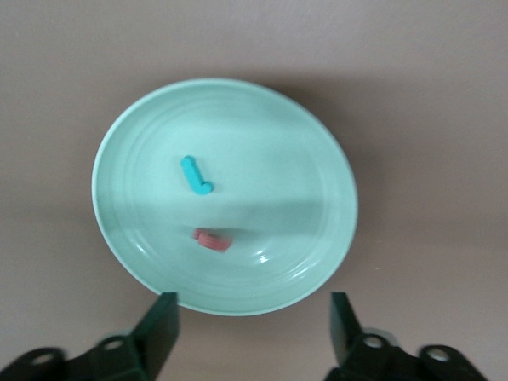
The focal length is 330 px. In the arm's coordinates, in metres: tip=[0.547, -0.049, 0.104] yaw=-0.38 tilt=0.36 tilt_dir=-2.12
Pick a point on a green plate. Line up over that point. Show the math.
Green plate: pixel (323, 177)
Spot straight below the gripper: (269, 201)
Error right in the picture ≈ 0.041 m
Error up in the picture ≈ 0.024 m
Picture right, in the arm's axes = (cos(yaw), sin(yaw)) = (cos(-0.38), sin(-0.38)) = (0.929, -0.371)
Picture up, in the arm's axes = (-sin(yaw), cos(yaw)) = (0.371, 0.929)
Move = error right × picture right + error up × picture up = 0.041 × (0.929, -0.371) + 0.024 × (0.371, 0.929) = (0.047, 0.007) m
New position = tip + move = (0.547, -0.049) + (0.047, 0.007) = (0.594, -0.042) m
Length of the move = √(0.047² + 0.007²) = 0.048 m
Lined up before the move (within 0.02 m)? 0.048 ≥ 0.02, so no
